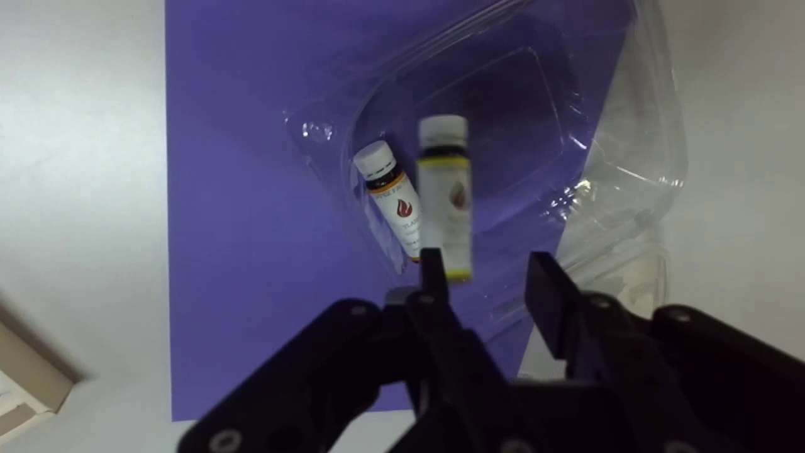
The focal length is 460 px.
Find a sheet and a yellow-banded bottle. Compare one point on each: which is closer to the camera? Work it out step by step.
Sheet: pixel (251, 251), depth ~ 28.6 cm
Yellow-banded bottle: pixel (444, 207), depth ~ 23.5 cm
Compare the depths: 23.5 < 28.6
Closer to the camera: yellow-banded bottle
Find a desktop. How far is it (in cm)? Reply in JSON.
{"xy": [82, 158], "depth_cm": 24.4}
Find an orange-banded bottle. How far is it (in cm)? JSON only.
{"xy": [397, 211], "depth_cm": 25.7}
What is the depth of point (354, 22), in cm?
24.7
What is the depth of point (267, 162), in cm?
26.6
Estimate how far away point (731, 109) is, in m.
0.328
